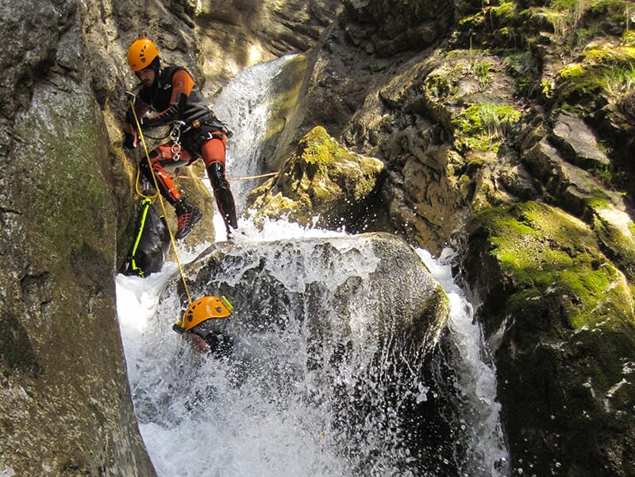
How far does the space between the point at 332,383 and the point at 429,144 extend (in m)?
4.06

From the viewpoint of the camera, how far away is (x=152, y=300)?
5.17 m

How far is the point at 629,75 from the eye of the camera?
541 centimetres

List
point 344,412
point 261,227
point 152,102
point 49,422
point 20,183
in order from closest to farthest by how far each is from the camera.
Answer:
point 49,422 < point 20,183 < point 344,412 < point 152,102 < point 261,227

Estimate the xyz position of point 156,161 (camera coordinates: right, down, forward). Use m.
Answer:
(-1.85, -0.88, 5.88)

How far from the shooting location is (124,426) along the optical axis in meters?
2.86

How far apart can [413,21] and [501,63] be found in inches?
111

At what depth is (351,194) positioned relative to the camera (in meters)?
7.79

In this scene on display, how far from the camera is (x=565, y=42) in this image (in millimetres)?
6758

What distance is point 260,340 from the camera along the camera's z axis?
4.80m

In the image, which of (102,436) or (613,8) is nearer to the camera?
(102,436)

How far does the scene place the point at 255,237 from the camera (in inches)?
297

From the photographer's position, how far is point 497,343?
179 inches

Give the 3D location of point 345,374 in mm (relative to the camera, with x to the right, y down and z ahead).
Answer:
(265, 1274, 4805)

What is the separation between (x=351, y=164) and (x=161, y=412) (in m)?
4.76

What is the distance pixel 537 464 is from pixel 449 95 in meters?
5.24

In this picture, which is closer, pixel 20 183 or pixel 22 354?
pixel 22 354

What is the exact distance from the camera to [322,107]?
34.0 ft

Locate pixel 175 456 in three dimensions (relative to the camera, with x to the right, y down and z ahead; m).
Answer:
(-1.09, 1.67, 3.90)

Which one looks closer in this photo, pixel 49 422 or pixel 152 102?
pixel 49 422

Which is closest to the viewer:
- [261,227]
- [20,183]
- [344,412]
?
[20,183]

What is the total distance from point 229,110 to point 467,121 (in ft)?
23.2

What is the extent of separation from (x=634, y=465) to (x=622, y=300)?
4.40ft
